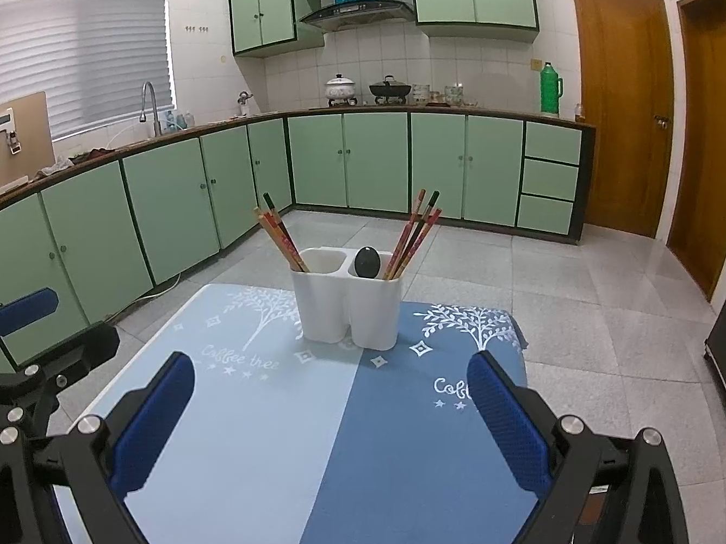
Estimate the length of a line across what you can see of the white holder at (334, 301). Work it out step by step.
True size ~ 14.1 cm
Opposite edges: (295, 292), (399, 303)
Apparent size = sqrt((399 - 295)**2 + (303 - 292)**2) = 105 px
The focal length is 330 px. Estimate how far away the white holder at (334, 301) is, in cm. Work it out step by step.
Depth = focal length * true size / apparent size = 330 * 14.1 / 105 = 44.3 cm
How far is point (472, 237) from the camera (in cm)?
193.5
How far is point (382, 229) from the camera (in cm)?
214.0
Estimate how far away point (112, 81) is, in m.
1.52
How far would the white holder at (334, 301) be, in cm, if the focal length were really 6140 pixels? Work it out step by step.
Depth = focal length * true size / apparent size = 6140 * 14.1 / 105 = 824.5 cm
